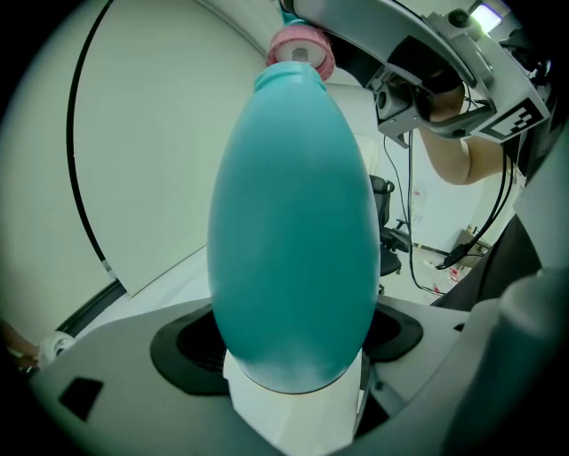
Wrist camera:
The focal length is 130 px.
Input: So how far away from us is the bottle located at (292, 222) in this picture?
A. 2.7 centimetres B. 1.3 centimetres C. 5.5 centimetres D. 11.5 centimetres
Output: C
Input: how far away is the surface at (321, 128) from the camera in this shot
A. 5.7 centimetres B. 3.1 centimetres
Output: A
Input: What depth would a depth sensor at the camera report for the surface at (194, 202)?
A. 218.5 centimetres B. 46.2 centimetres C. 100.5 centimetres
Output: C
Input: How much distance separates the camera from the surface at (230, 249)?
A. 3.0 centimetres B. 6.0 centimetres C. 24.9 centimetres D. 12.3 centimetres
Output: B
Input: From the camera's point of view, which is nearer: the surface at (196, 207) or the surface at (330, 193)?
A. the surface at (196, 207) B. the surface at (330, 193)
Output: B
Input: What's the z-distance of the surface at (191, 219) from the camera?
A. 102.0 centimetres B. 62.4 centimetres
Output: A
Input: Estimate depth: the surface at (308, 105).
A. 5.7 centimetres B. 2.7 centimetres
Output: A
